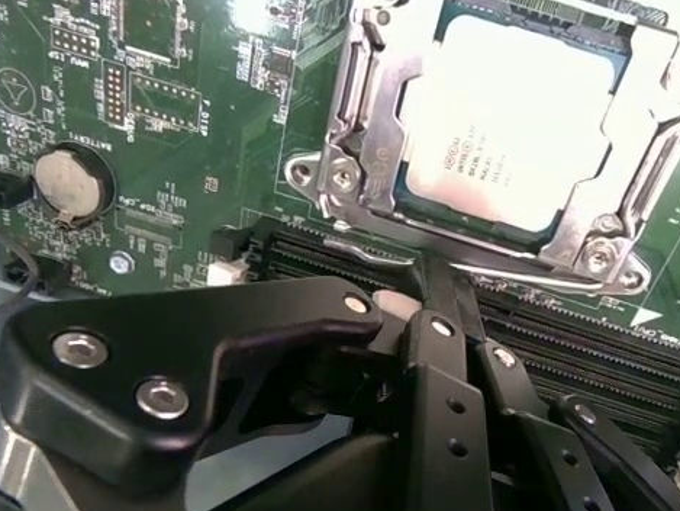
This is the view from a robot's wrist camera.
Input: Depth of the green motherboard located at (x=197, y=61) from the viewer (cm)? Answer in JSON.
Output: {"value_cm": 15}
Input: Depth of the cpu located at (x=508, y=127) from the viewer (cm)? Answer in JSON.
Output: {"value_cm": 14}
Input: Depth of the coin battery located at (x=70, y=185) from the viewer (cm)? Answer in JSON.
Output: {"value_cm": 17}
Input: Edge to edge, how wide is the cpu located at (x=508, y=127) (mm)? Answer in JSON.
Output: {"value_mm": 49}
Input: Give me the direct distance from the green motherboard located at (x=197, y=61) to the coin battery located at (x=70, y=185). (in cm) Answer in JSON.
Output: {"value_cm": 6}
